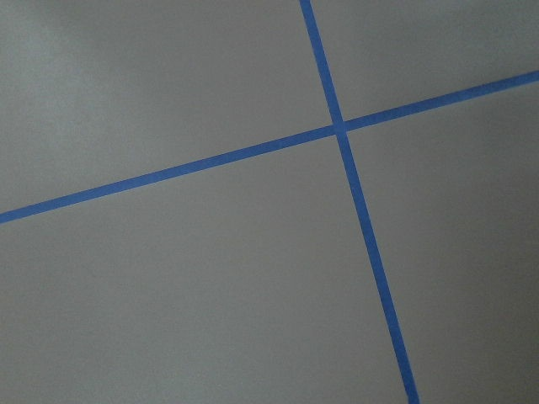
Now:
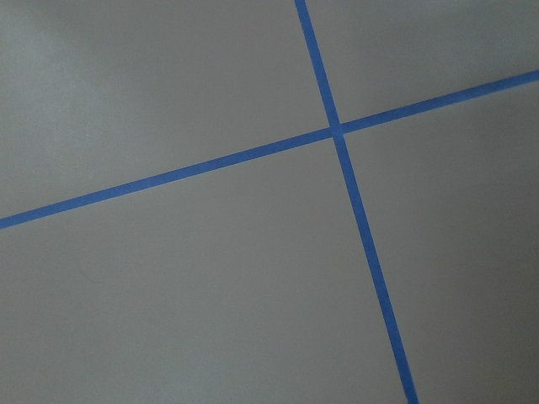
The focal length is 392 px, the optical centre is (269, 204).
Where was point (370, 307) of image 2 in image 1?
[371, 304]
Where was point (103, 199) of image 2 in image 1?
[106, 194]
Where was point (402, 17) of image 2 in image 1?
[406, 16]
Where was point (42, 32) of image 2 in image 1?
[46, 27]
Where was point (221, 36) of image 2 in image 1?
[225, 33]
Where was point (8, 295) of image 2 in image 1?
[11, 288]
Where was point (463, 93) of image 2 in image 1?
[466, 92]
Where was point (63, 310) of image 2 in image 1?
[65, 304]
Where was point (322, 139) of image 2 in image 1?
[325, 136]
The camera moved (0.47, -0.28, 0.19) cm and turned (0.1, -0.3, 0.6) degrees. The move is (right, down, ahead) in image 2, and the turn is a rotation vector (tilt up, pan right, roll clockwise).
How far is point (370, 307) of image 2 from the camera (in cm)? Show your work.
Same point in image 1: (371, 304)
Lens distortion: small
Corrected for the turn = (371, 304) rotated by (-0.1, 0.3, -0.6) degrees = (374, 304)
Shift in x = 374 − 370 = 4 px, too small to triangulate
Depth by eye ≈ 36.0 cm
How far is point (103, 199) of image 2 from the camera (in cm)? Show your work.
Same point in image 1: (106, 194)
Lens distortion: small
Corrected for the turn = (106, 194) rotated by (-0.1, 0.3, -0.6) degrees = (108, 196)
Shift in x = 108 − 103 = 5 px, too small to triangulate
Depth by eye ≈ 38.6 cm
